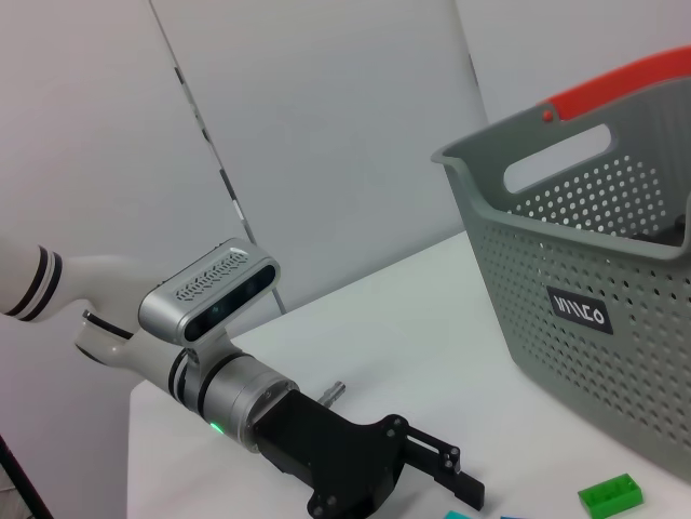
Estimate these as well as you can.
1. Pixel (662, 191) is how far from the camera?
60.8 centimeters.
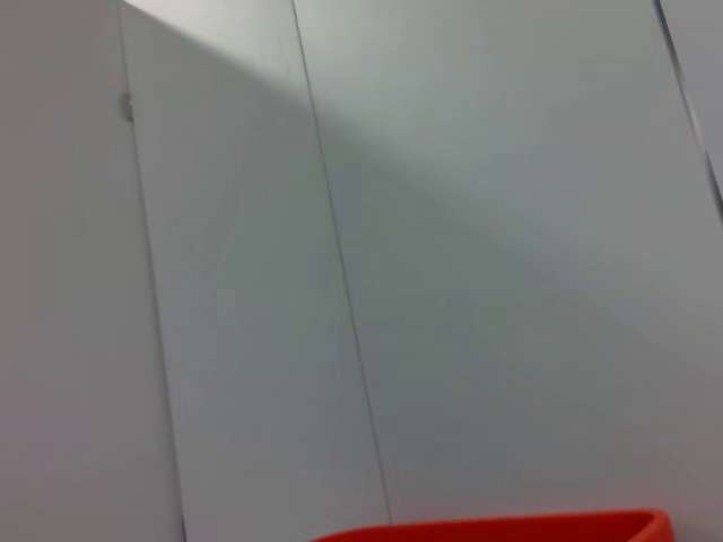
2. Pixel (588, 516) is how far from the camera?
57.9 centimeters.
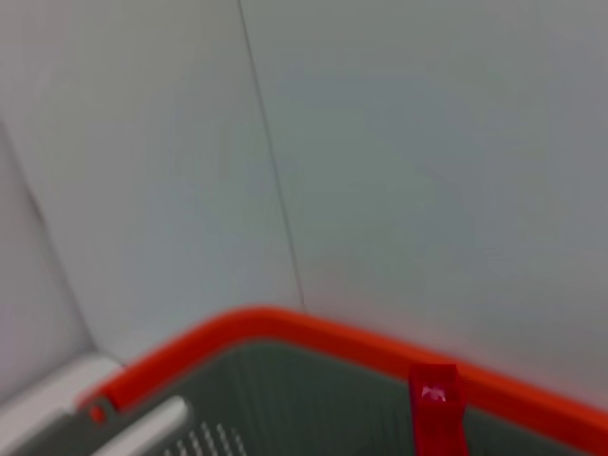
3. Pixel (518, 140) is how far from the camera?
28.6 centimeters.
